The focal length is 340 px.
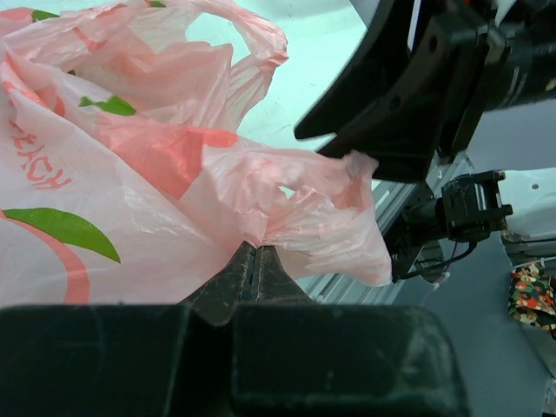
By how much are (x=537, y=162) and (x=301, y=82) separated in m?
0.507

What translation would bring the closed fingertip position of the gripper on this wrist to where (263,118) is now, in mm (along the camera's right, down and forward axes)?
(-5, -140, 300)

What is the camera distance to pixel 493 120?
2.167 ft

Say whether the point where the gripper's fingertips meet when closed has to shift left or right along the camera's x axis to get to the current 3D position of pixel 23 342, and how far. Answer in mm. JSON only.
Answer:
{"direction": "left", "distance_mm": 19}

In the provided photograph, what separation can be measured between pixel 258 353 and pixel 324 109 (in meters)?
0.224

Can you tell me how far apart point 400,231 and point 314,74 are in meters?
0.280

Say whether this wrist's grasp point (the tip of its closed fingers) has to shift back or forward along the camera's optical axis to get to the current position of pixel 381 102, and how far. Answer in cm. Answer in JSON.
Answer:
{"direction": "forward", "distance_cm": 3.9}

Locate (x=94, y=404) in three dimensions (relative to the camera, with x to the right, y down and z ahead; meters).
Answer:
(-0.015, 0.017, 0.029)

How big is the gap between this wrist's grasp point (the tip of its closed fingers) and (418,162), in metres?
0.123

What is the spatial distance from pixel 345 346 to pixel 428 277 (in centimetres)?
58.0

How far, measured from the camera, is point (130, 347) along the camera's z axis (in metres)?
0.032

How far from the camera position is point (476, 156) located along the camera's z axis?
2.364 feet

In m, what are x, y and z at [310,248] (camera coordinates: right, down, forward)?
(0.016, 0.015, 0.140)

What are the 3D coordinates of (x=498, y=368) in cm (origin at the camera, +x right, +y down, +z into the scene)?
(39.8, 27.5, 59.1)

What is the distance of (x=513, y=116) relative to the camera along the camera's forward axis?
0.639 metres

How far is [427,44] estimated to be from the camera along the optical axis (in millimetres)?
157

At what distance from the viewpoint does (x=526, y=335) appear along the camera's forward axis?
2.207 feet

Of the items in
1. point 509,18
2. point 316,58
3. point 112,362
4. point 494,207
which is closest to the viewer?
point 112,362

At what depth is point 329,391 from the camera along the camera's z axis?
1.17 inches

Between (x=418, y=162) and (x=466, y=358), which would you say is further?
(x=466, y=358)

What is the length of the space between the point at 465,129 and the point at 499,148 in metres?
0.610

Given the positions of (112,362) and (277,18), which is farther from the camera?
(277,18)

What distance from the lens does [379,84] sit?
0.231 m

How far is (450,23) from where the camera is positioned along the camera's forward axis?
151 millimetres

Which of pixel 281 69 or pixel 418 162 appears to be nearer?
pixel 418 162

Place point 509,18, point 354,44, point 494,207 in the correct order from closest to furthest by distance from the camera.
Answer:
1. point 509,18
2. point 494,207
3. point 354,44
